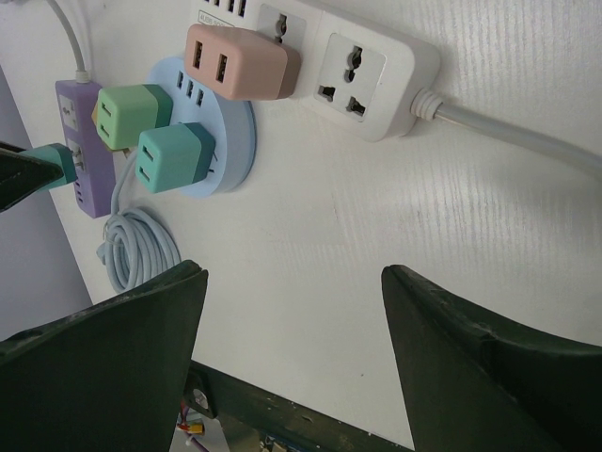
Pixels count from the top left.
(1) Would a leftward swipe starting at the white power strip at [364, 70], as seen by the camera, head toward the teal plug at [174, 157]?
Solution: yes
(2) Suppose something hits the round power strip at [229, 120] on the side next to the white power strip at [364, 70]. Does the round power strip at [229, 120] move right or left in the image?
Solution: left
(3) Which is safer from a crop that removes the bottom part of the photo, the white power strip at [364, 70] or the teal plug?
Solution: the white power strip
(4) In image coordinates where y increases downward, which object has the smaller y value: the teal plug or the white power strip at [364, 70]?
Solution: the white power strip
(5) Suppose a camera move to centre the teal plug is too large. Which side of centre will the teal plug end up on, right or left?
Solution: right
